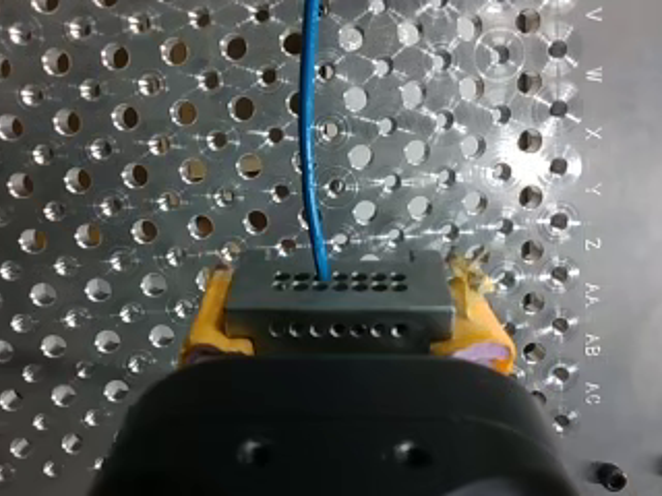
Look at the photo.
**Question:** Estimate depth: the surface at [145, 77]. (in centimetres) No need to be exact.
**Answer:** Approximately 22 cm.

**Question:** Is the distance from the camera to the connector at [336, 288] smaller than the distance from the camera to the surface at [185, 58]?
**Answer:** Yes.

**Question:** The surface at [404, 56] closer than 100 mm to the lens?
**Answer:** No.

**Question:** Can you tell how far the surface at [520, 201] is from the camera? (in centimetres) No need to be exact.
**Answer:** Approximately 23 cm.

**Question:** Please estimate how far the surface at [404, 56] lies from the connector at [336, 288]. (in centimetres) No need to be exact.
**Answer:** Approximately 12 cm.

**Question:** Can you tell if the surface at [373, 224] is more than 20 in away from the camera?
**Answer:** No.

